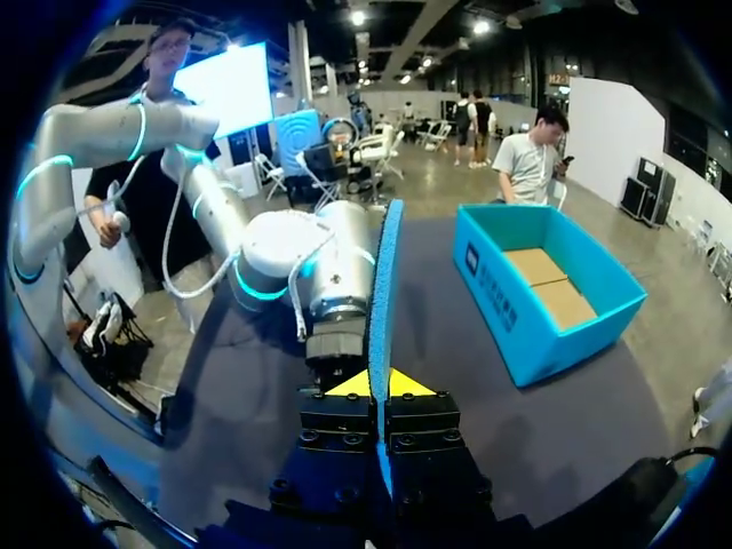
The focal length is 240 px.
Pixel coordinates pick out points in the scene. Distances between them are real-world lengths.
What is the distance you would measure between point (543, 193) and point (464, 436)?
1.59 m

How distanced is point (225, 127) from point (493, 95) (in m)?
6.67

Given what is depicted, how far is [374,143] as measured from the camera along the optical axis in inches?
107.75

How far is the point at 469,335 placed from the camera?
16.14 inches

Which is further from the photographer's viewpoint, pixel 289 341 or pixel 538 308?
pixel 289 341

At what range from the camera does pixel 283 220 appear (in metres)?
0.31

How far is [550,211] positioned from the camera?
1.694 feet

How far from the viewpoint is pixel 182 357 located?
4.029 feet

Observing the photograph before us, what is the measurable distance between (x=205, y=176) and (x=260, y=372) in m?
0.39

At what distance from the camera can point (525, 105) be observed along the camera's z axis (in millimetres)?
4302

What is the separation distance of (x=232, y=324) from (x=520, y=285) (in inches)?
22.31

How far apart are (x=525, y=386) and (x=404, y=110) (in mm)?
6674

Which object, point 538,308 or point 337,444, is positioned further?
point 538,308

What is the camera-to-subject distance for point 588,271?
0.41 meters

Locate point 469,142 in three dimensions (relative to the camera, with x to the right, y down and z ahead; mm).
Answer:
(1778, -2822, 4081)

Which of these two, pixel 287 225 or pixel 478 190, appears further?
pixel 478 190

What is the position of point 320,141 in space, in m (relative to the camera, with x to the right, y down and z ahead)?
(-0.760, -1.740, 2.565)

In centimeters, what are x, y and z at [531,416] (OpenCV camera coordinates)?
(22.8, 20.8, 27.3)

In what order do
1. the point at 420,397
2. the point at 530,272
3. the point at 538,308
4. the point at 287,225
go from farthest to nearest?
the point at 530,272, the point at 287,225, the point at 538,308, the point at 420,397

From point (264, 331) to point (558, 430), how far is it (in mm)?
570

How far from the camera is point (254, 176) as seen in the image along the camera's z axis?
350.9cm

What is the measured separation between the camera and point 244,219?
36.1cm

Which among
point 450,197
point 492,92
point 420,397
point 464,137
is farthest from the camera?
point 492,92
